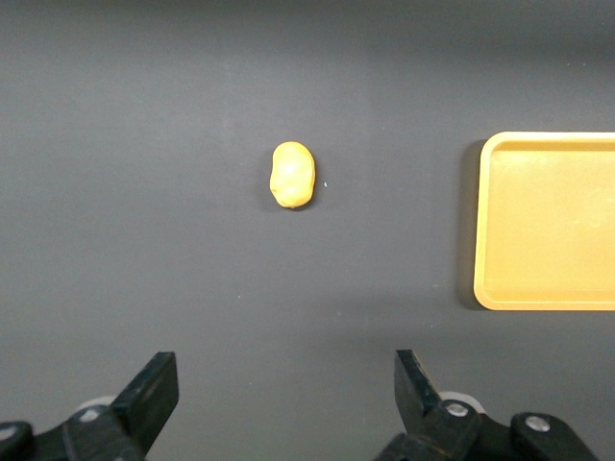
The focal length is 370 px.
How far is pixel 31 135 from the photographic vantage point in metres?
0.56

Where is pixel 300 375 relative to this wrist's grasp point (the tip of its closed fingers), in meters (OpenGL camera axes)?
(-0.006, -0.162, -0.430)

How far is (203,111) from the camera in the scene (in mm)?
553

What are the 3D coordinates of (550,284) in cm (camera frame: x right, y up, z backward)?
(37.1, -7.8, -57.2)

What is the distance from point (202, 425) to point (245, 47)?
1.958 feet

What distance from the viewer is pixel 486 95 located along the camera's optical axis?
0.55 m

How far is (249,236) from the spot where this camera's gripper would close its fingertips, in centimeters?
42.1

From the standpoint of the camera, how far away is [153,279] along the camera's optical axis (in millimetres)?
580

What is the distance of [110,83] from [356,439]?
2.216 feet

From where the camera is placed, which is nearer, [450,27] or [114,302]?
[450,27]

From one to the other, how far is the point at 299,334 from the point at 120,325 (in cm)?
28.5

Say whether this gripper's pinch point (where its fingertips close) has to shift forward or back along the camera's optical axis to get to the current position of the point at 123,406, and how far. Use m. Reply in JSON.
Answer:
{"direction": "back", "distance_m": 0.050}

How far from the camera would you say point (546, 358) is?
0.59m

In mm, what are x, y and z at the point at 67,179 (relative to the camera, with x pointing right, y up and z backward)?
(-371, 85, -565)

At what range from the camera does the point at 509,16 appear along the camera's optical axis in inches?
21.10

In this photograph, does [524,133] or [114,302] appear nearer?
[524,133]

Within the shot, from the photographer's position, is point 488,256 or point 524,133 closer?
point 524,133

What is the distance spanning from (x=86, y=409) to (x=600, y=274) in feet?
2.26

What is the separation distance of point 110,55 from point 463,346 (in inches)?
27.51

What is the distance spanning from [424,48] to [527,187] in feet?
0.85

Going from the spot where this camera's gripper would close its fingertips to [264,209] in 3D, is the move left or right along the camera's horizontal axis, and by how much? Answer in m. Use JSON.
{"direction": "left", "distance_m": 0.059}

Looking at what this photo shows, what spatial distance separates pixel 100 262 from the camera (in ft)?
1.90

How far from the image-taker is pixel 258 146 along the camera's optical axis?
1.832 ft

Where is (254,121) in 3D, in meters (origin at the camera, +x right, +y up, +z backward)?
(-0.084, 0.169, -0.555)

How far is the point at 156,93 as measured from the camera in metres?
0.55
